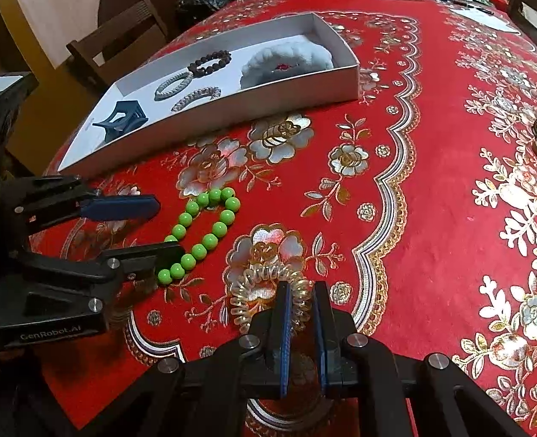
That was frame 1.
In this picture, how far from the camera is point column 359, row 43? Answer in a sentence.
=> It's roughly 10.6 inches from the lens.
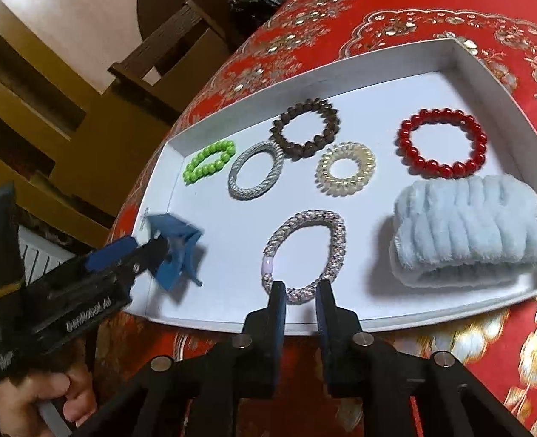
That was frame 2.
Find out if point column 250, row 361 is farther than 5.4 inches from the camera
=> nope
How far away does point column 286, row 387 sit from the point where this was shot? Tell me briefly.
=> 5.4 inches or so.
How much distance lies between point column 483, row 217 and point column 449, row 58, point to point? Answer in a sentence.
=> The distance is about 7.2 inches.
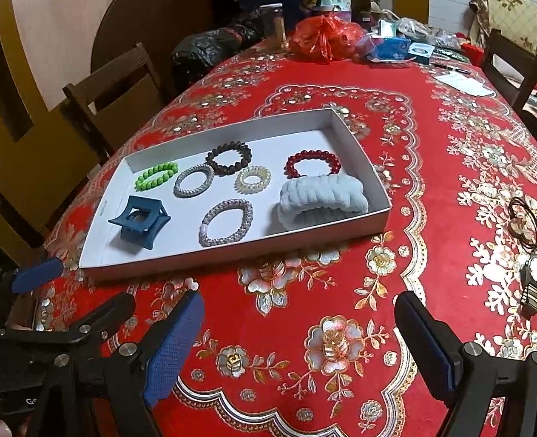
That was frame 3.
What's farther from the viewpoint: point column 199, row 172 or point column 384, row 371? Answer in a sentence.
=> Point column 199, row 172 is further away.
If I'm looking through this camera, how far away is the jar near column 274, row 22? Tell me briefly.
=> Looks like 27.2 inches.
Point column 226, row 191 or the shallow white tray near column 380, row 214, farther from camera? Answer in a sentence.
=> Point column 226, row 191 is further.
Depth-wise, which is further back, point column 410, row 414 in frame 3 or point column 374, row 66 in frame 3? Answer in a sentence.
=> Point column 374, row 66 in frame 3, it's more distant.
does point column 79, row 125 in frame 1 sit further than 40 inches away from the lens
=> nope
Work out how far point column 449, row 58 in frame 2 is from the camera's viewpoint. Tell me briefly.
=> Maybe 6.4 inches.
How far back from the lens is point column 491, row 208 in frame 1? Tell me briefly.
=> Approximately 4.8 inches.
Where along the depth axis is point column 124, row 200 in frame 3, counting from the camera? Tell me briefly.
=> About 13.9 inches.
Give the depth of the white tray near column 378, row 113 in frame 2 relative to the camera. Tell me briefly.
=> Around 7.5 inches.
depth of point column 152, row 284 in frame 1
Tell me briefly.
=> Roughly 6.2 inches.
